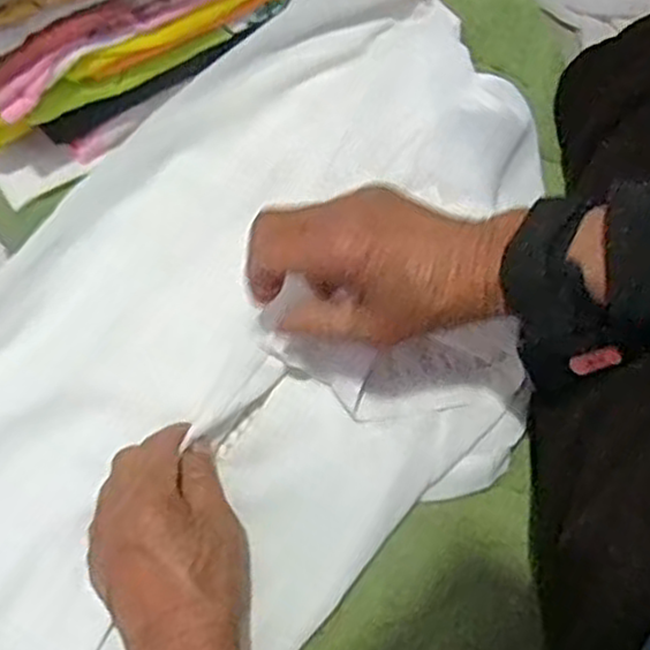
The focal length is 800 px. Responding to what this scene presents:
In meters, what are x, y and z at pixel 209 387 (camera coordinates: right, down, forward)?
(-0.063, 0.033, 0.459)

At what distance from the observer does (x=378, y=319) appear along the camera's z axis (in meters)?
0.364

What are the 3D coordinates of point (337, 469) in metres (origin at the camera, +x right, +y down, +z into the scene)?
(0.008, 0.077, 0.450)

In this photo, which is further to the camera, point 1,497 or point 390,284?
point 1,497

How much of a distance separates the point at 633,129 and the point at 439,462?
211mm

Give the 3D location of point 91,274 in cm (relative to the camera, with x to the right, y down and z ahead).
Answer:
(-13.5, -3.1, 48.2)

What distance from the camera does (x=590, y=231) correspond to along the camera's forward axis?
0.328 m

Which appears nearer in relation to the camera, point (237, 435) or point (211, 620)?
point (211, 620)

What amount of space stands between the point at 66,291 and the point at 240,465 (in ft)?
0.469

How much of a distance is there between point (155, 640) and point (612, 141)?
13.25 inches

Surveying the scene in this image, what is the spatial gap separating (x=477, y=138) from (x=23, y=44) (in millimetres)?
252

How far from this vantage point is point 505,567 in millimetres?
460

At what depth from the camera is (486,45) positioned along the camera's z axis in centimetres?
52.0

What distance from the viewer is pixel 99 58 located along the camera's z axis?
1.480ft

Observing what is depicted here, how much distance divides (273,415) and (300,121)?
178 millimetres

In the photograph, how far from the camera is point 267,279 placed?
1.247ft

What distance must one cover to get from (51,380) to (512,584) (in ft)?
0.934

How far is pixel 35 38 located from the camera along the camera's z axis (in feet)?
1.383

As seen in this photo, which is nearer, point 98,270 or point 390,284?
point 390,284

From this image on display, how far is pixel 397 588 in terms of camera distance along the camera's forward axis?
45.5cm

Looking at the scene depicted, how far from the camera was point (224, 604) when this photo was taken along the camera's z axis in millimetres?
388
